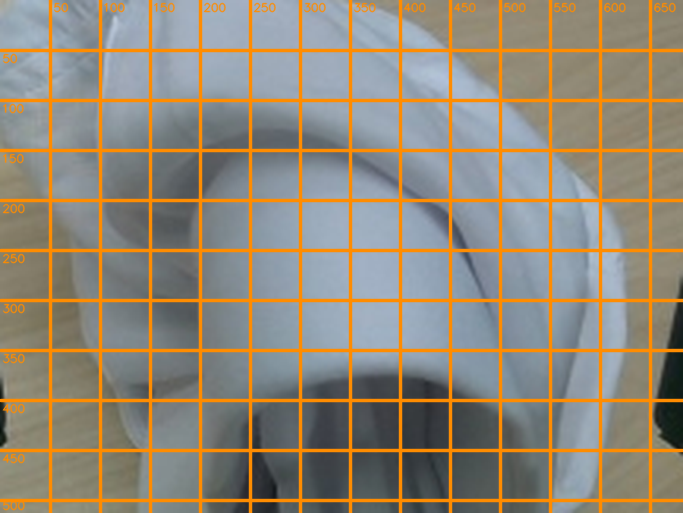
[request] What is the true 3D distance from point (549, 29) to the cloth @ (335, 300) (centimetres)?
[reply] 29.4
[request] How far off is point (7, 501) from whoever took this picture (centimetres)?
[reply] 15.7
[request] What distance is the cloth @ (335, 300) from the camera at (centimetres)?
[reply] 7.2
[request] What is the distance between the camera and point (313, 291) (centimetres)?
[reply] 7.4
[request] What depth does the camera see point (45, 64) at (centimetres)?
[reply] 13.7
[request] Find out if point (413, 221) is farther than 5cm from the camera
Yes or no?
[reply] yes
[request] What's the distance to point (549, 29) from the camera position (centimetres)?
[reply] 32.8
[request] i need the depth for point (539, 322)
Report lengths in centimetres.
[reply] 9.0
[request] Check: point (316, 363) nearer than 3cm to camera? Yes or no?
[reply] no
